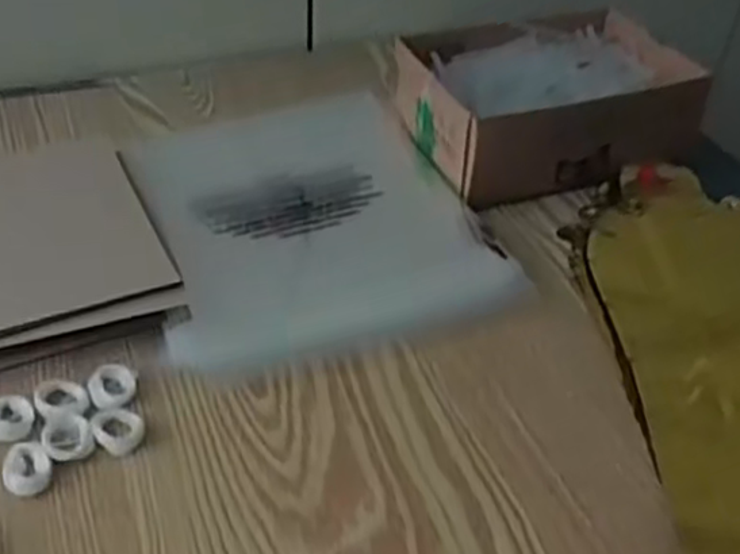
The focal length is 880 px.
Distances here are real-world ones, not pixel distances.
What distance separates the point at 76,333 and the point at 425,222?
0.753 feet

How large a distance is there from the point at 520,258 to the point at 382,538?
0.746 ft

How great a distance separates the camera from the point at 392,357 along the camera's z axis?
0.490 metres

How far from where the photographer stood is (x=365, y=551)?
39.6 cm

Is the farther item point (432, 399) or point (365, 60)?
point (365, 60)

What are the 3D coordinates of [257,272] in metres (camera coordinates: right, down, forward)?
(-0.068, -0.003, 0.530)

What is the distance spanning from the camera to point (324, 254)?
1.803 feet

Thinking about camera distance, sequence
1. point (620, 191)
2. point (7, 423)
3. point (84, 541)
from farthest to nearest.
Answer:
point (620, 191) > point (7, 423) > point (84, 541)

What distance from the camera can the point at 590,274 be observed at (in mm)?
553

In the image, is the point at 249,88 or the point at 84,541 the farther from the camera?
the point at 249,88

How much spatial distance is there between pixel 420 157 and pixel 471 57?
0.092 metres

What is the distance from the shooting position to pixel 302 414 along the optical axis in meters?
0.456

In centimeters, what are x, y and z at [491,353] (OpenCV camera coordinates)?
(6.8, 4.3, 49.5)

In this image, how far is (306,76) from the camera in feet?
2.359

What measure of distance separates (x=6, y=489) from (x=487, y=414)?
242mm

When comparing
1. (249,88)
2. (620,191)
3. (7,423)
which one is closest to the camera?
(7,423)

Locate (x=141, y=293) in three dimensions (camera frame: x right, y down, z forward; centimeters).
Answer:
(-13.3, 1.0, 50.6)

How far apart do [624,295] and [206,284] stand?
9.87 inches

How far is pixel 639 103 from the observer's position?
60.2 cm

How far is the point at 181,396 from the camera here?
0.459 meters

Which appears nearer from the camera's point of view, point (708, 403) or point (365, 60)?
point (708, 403)

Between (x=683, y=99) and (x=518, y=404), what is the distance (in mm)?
262

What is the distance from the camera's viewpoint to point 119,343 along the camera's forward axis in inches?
18.88
